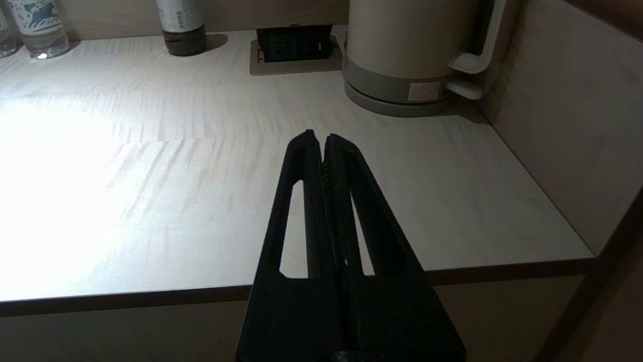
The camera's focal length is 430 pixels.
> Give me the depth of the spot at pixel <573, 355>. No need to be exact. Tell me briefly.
The range from the camera to the spot at pixel <573, 355> is 16 inches.
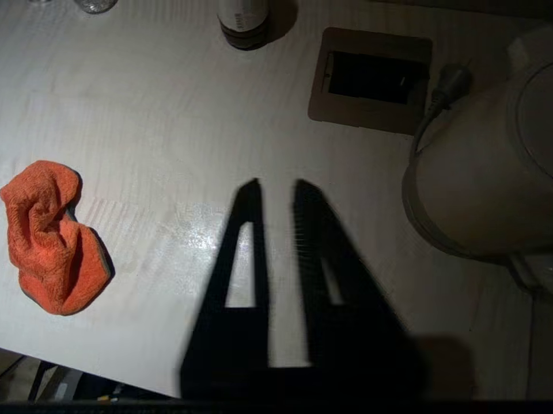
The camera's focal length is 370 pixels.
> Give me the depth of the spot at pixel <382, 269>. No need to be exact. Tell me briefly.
The range from the camera to the spot at pixel <382, 269> is 17 inches.
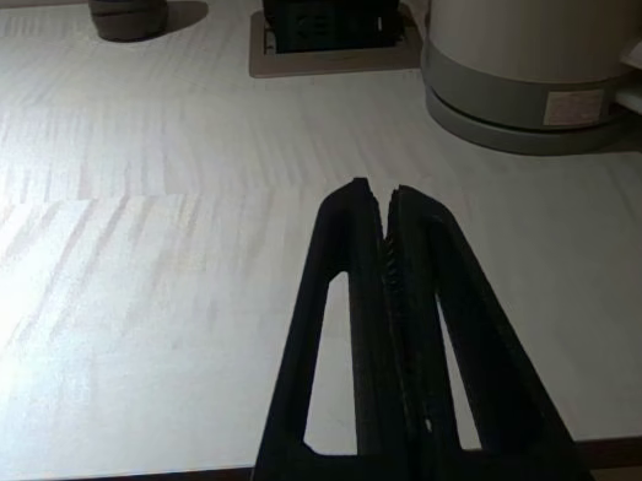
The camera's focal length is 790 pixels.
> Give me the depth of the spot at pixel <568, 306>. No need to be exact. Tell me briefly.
The range from the camera to the spot at pixel <568, 306> is 15 inches.
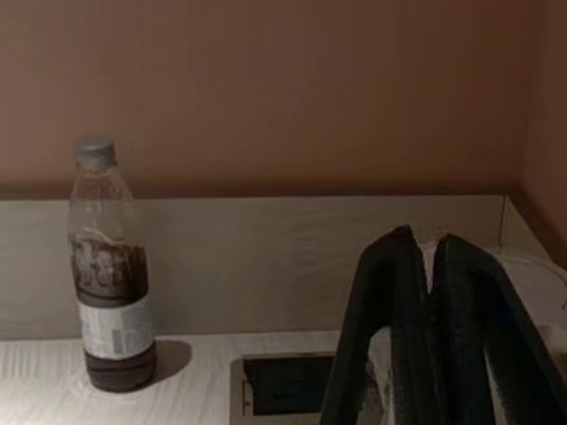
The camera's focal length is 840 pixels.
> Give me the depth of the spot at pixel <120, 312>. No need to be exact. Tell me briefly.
The range from the camera to the spot at pixel <120, 312> is 29 inches.
